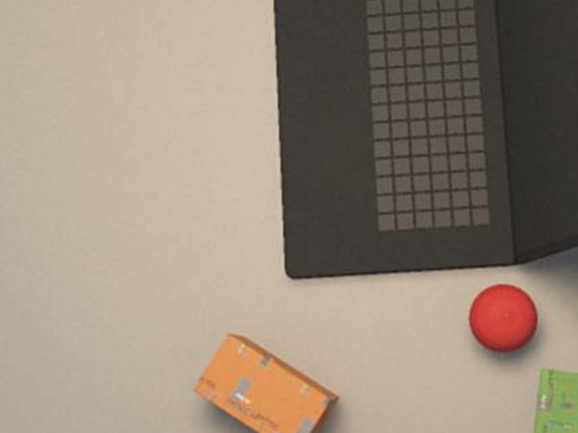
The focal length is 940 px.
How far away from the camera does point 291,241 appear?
960 millimetres

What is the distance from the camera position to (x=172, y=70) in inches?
40.29

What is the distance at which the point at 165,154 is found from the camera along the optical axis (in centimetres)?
100.9

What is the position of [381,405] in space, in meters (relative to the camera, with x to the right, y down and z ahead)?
(0.092, 0.189, 0.930)

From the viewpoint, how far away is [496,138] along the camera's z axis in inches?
37.16

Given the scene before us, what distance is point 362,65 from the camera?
97.9 cm

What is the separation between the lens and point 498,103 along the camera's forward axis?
0.95 meters

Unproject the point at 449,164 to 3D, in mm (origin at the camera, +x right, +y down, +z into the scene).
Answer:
(163, -53, 947)

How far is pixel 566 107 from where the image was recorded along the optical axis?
2.641 feet

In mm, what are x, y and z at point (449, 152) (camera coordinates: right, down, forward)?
(164, -66, 948)

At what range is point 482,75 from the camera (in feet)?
3.14

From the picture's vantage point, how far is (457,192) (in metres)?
0.94
